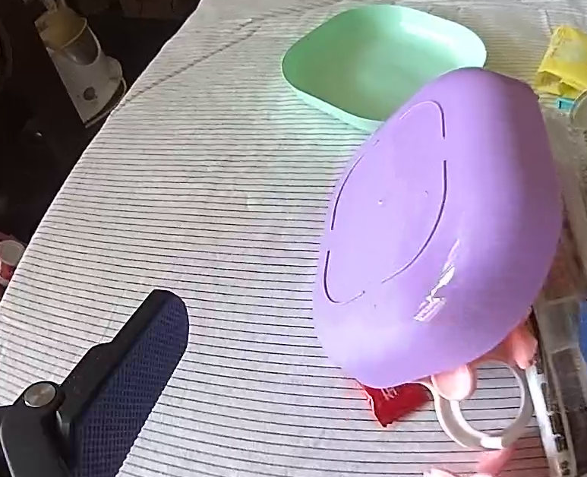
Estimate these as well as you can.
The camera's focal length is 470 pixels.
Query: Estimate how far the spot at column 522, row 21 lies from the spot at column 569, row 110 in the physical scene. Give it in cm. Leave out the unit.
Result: 12.9
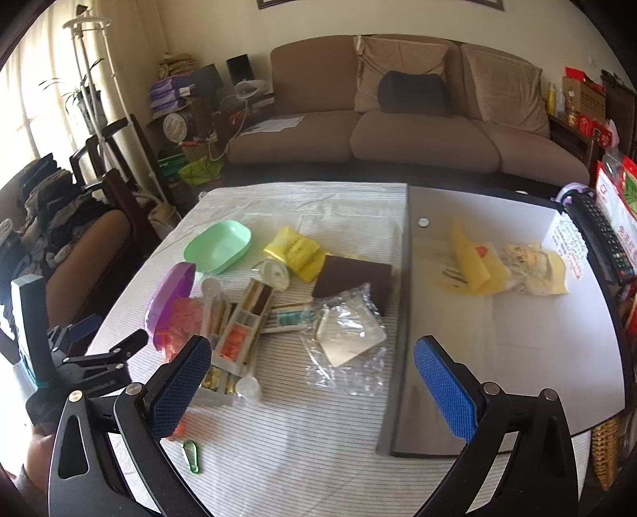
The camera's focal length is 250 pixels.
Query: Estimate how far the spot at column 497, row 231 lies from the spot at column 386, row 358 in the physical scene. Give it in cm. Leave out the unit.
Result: 26.9
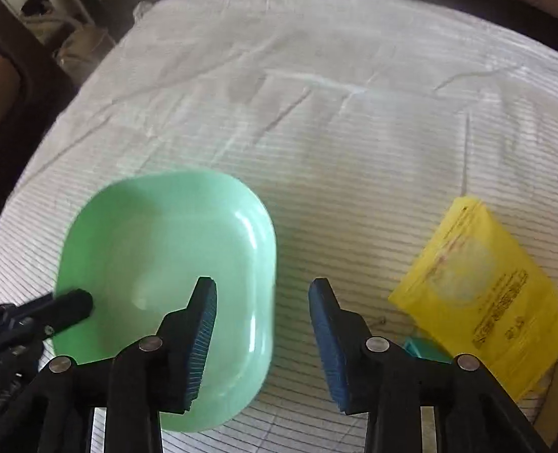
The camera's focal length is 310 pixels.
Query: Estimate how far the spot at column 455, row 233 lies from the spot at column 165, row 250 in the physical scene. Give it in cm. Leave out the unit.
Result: 14.4
